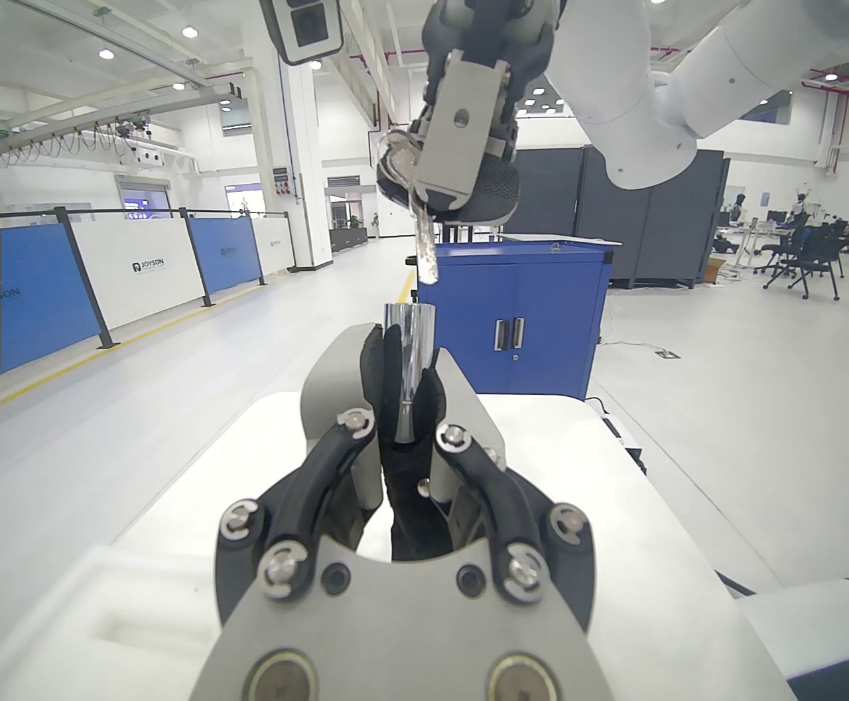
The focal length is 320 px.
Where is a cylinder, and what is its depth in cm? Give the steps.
Pixel: (416, 320)
Edges: (410, 303), (410, 442)
Span in pixels = 442 - 303 = 139 px
Actual span: about 4.7 cm
Depth = focal length * actual span / span in pixels = 320 * 4.7 / 139 = 10.8 cm
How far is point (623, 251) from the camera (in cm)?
379.5
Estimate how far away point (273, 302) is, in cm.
405.0
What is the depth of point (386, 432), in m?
0.109
